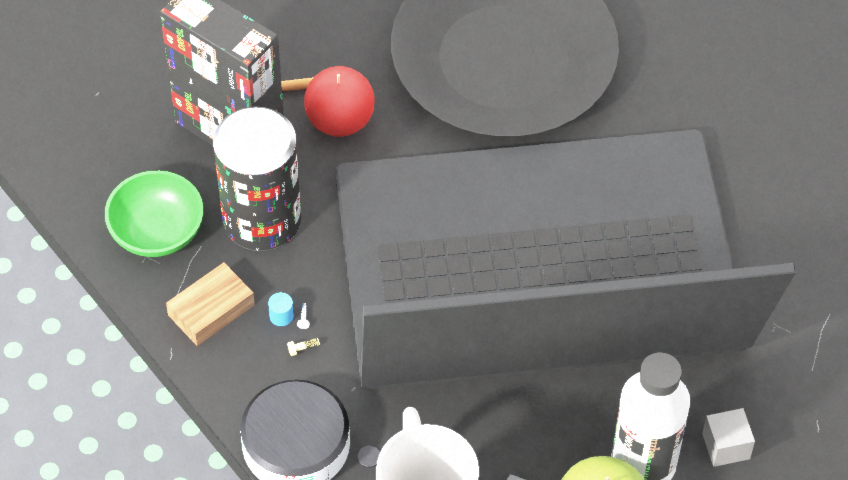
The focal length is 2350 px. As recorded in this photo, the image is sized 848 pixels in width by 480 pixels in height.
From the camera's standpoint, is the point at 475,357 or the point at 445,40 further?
the point at 445,40

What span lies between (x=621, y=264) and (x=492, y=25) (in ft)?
0.902

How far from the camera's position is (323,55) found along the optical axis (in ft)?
6.788

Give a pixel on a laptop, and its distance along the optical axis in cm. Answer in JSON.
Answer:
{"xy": [544, 243], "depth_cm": 195.0}

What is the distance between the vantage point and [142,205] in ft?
6.484

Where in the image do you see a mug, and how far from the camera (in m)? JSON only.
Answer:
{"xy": [426, 453], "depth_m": 1.779}

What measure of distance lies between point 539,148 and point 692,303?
290 millimetres

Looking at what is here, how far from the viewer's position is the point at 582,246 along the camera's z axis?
1.950m

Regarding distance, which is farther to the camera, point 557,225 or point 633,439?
point 557,225

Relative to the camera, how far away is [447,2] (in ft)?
6.849

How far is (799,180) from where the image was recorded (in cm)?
200.1

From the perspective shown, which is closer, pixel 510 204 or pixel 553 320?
pixel 553 320

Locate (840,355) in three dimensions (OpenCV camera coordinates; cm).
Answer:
(33.9, 9.4, 190.9)

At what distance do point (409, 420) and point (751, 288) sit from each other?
0.274 meters

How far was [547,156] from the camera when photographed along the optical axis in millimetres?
1998

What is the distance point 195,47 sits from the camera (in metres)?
1.904

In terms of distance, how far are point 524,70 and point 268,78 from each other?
258mm

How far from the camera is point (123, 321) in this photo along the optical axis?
6.307 ft

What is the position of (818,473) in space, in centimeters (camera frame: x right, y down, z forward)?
(31.1, 18.4, 185.2)
